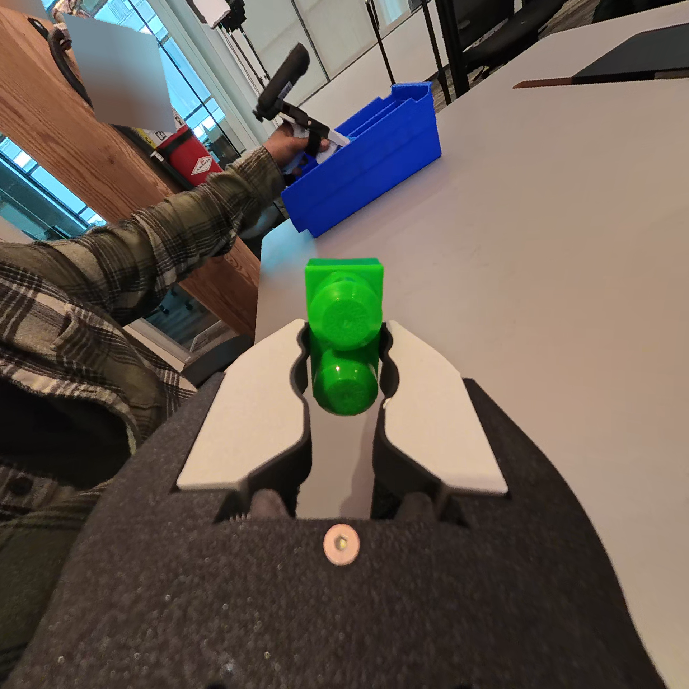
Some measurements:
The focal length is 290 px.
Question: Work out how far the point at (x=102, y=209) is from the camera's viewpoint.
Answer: 67.5 cm

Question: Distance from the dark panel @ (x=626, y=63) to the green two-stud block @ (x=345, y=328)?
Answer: 59.2 cm

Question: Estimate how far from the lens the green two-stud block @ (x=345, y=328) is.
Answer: 10.2 cm

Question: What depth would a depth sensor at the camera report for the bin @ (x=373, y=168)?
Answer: 49.1 cm

